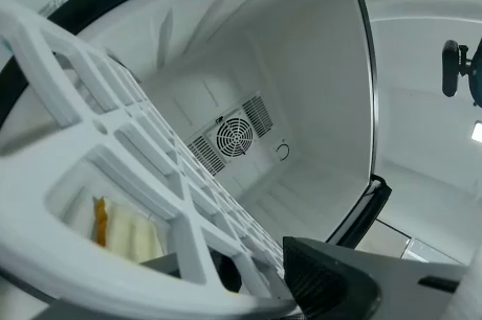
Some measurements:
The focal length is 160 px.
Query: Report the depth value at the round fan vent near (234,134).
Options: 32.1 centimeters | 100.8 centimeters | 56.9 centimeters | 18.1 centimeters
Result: 32.1 centimeters
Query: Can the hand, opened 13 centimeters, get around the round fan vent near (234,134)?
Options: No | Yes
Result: Yes
